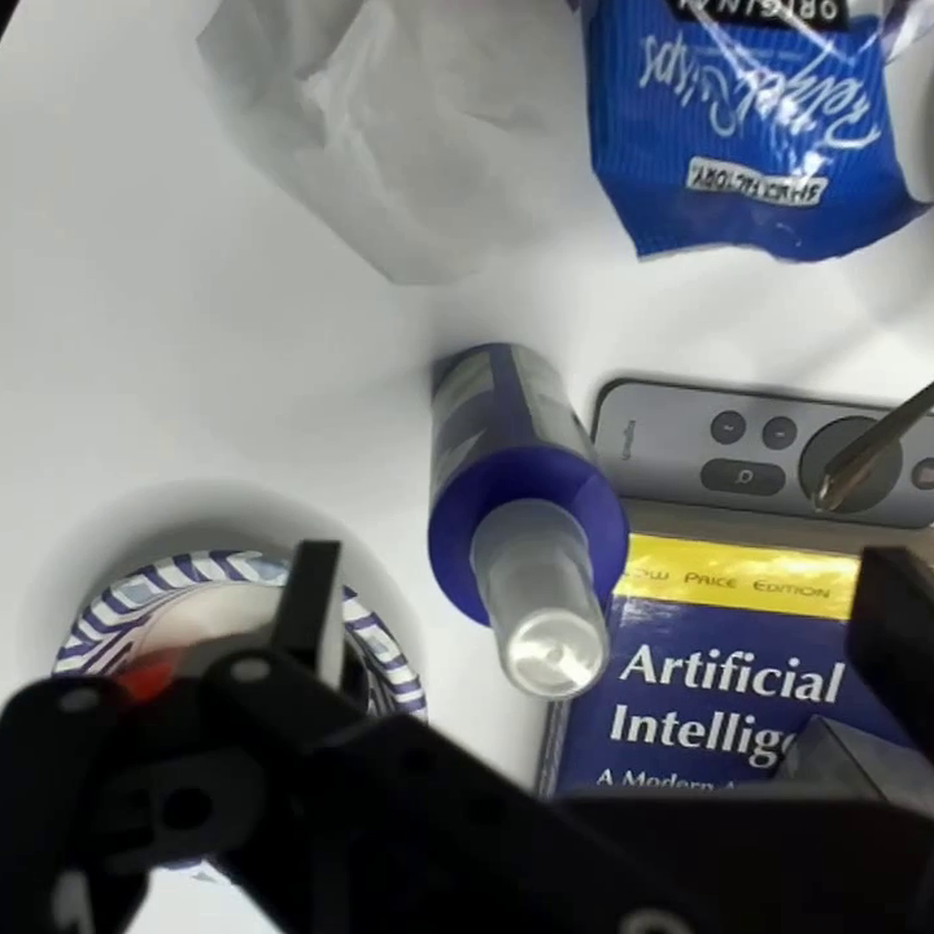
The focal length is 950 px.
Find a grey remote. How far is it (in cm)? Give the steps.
Pixel: (721, 449)
Endpoints: (771, 511), (783, 397)
Size in the image = √((783 - 771)² + (511 - 397)²) = 115 px
True size ≈ 4.5 cm
Depth = focal length · true size / size in the image = 950 · 4.5 / 115 = 37.2 cm
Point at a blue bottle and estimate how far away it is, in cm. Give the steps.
Pixel: (526, 503)
Endpoints: (430, 518), (627, 524)
Size in the image = √((627 - 430)² + (524 - 518)²) = 197 px
True size ≈ 4.8 cm
Depth = focal length · true size / size in the image = 950 · 4.8 / 197 = 23.1 cm
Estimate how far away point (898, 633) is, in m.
0.143
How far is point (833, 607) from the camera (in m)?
0.342
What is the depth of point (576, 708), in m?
0.363
